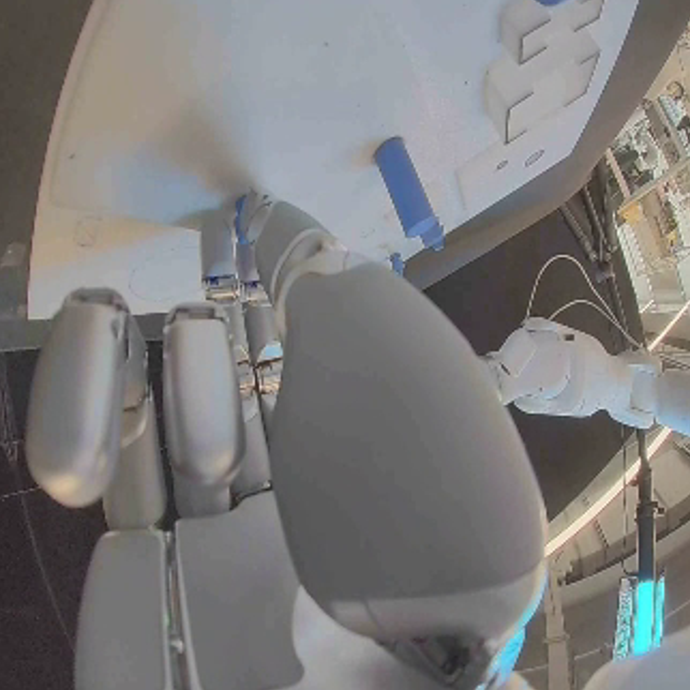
estimated depth of the point at (373, 114):
11.9 cm
depth reading for the point at (320, 121):
10.8 cm
range to the point at (228, 187):
11.2 cm
nearest to cam (the point at (223, 127)|the point at (562, 245)):
the point at (223, 127)
more distant: the point at (245, 37) or the point at (273, 125):
the point at (273, 125)
